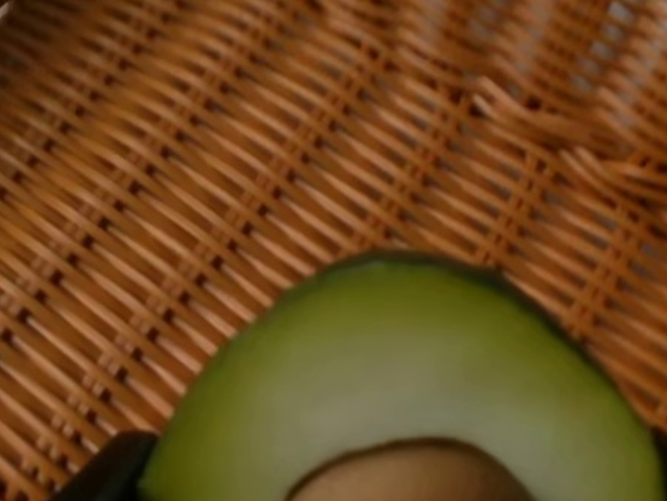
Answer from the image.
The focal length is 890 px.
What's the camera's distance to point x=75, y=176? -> The depth is 221 millimeters.
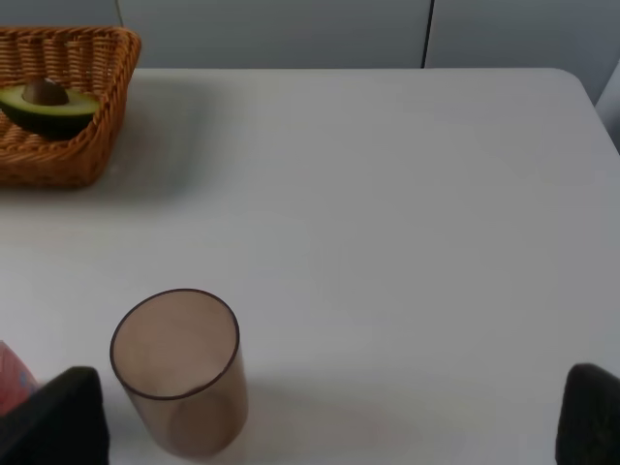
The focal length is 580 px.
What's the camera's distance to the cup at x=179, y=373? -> The depth is 378 millimeters.
